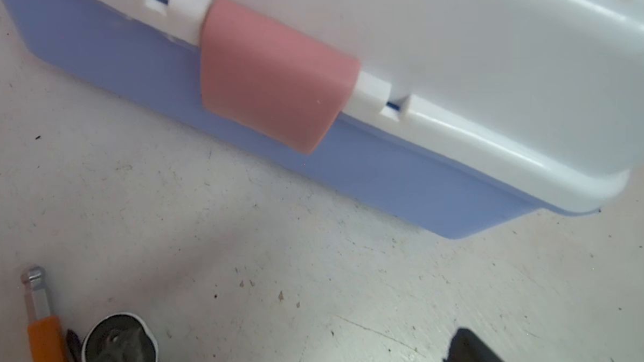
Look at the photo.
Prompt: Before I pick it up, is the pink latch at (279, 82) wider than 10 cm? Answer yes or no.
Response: no

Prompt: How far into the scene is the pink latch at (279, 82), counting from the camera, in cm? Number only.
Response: 10.5

